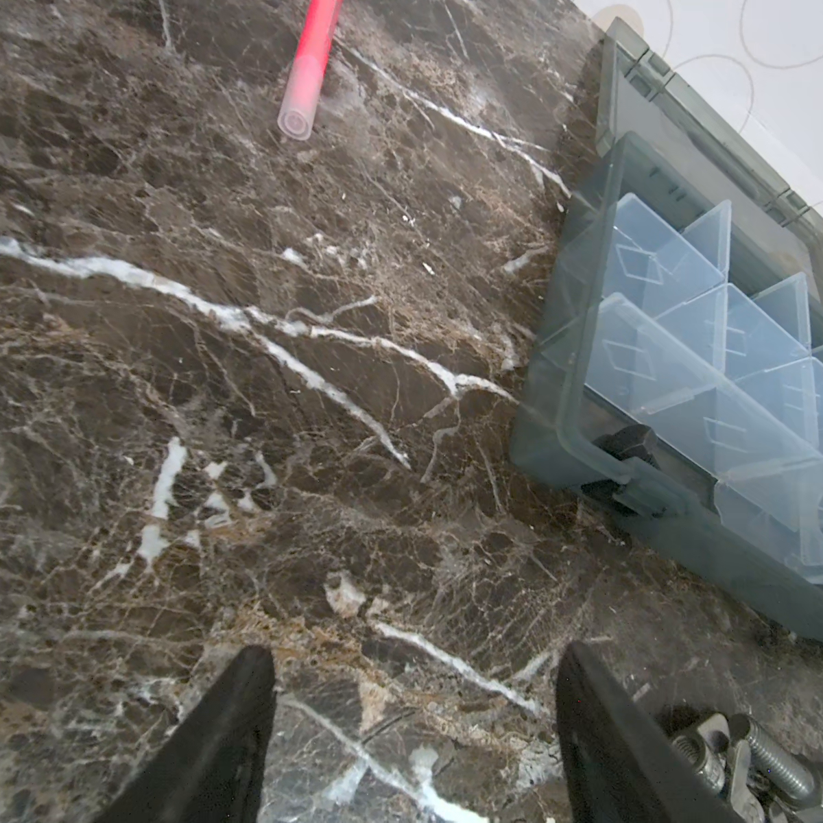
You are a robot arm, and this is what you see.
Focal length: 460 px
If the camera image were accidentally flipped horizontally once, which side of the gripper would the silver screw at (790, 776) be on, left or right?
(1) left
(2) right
1
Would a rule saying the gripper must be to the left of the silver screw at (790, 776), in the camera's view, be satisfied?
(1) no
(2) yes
2
